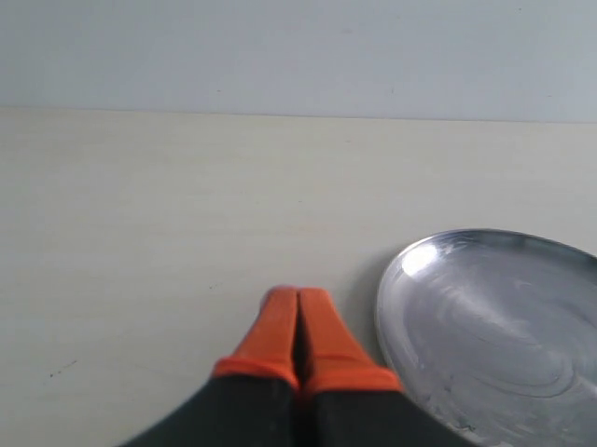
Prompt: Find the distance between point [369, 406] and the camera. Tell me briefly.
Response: Depth: 69 mm.

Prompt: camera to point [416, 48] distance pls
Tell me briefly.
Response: Roughly 628 mm from the viewpoint.

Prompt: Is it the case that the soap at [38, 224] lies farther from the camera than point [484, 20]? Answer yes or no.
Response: I don't see the soap anywhere in the frame.

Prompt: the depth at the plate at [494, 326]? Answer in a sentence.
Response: It's about 345 mm away.

